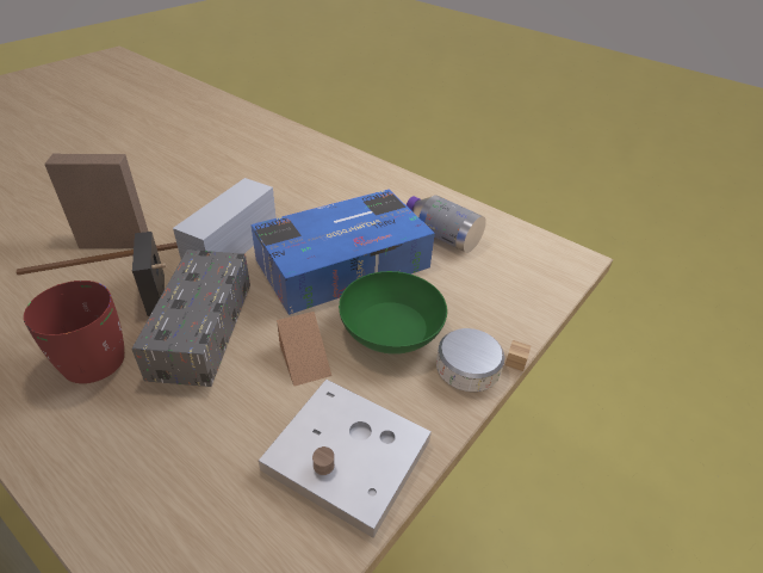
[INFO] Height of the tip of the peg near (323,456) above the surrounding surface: 18 mm
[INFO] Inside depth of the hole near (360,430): 8 mm
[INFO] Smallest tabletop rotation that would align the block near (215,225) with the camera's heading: 25°
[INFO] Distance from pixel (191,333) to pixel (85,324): 164 mm
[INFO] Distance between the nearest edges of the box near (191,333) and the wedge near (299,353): 68 mm
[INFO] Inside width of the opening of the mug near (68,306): 90 mm
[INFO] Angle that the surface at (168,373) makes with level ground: 90°
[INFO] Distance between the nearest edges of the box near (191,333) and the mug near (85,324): 31 mm
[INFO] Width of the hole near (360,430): 25 mm
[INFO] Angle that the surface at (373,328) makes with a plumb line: 90°
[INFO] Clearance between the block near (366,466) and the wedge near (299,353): 18 mm
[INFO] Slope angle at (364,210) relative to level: 0°
